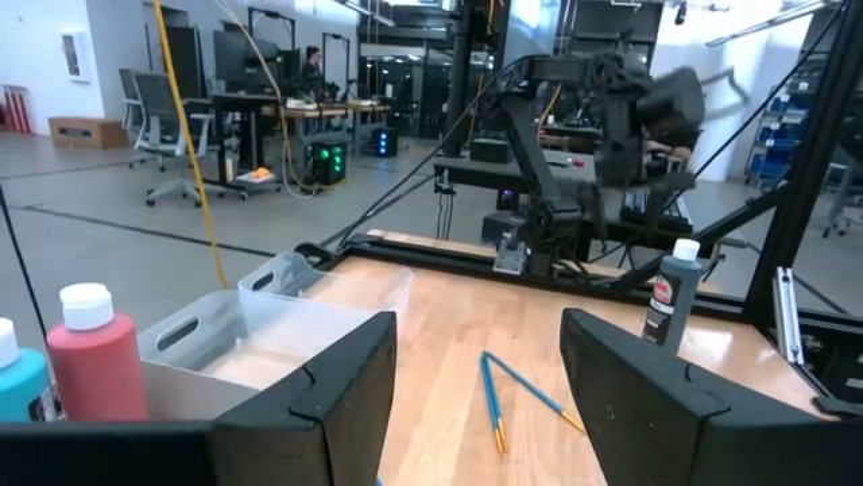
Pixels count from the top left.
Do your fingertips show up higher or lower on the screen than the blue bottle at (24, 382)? The fingertips are higher in the image.
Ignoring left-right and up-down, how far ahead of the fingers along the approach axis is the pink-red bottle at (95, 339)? It's 6.3 in.
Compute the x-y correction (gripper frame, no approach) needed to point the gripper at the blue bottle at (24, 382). To center the blue bottle at (24, 382) on the tool axis, the gripper moves 10.0 in to the left and 4.3 in down.
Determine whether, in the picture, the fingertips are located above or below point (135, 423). The fingertips appear above point (135, 423) in the picture.
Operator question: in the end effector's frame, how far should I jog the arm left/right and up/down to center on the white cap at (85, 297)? To center the white cap at (85, 297) on the tool axis, the gripper moves 9.8 in to the left and 3.1 in down.
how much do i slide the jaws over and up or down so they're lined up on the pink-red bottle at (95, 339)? Move 9.6 in to the left and 4.1 in down.
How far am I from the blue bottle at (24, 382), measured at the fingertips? 11.8 in, roughly.
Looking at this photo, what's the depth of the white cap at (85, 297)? Around 11.6 in.
